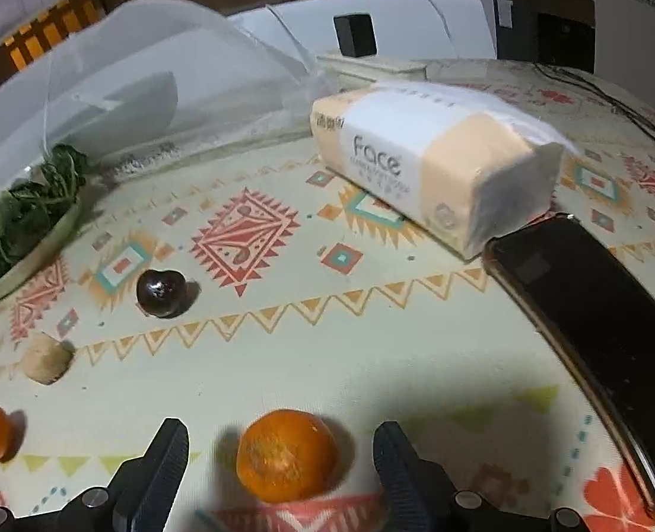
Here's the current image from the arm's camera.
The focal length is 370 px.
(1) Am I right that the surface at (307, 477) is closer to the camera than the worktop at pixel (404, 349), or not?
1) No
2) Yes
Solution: 2)
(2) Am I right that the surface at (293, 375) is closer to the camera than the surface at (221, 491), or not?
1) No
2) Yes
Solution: 1)
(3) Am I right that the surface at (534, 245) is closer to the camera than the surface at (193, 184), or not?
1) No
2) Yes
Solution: 2)
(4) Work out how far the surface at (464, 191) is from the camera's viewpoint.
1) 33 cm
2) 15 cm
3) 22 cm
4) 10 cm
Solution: 2)
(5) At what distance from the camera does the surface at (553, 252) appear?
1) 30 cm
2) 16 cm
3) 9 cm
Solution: 2)
